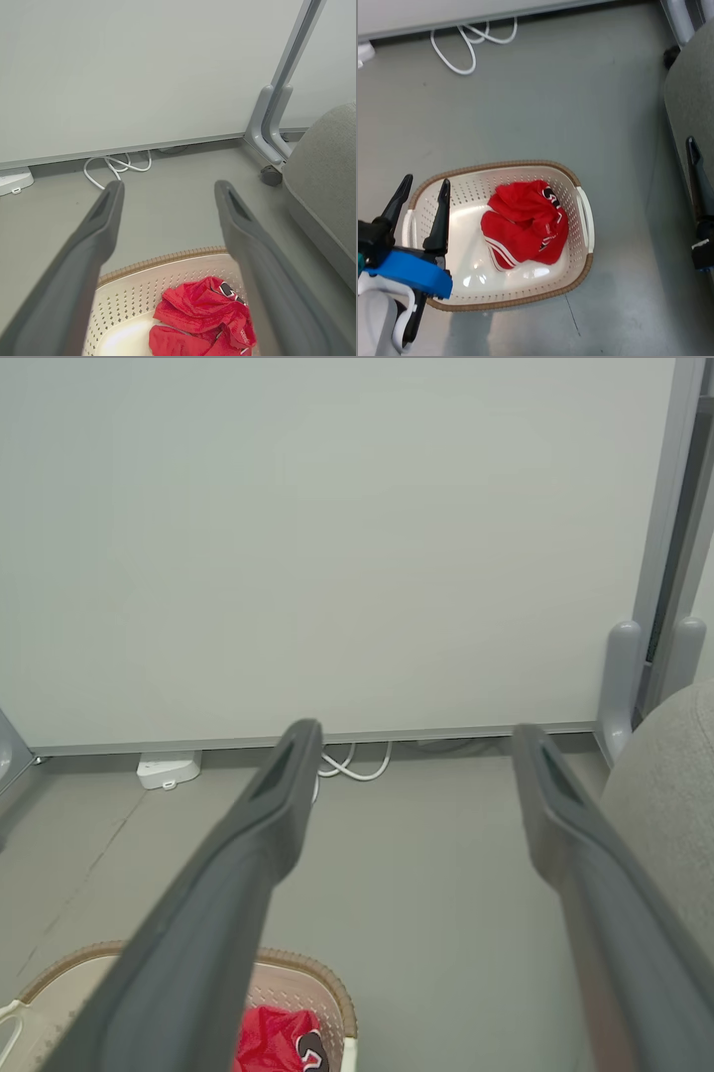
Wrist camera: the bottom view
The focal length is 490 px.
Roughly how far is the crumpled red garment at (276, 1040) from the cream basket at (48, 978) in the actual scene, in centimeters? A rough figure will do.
Approximately 20 cm.
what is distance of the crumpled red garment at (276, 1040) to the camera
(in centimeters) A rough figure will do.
Maybe 42 cm.
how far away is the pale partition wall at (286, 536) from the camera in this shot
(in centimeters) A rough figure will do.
It's roughly 58 cm from the lens.
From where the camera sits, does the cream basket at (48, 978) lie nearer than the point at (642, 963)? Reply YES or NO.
NO.
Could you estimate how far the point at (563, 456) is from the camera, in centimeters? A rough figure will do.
Maybe 48 cm.
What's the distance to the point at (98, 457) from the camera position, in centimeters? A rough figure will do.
56 cm or so.
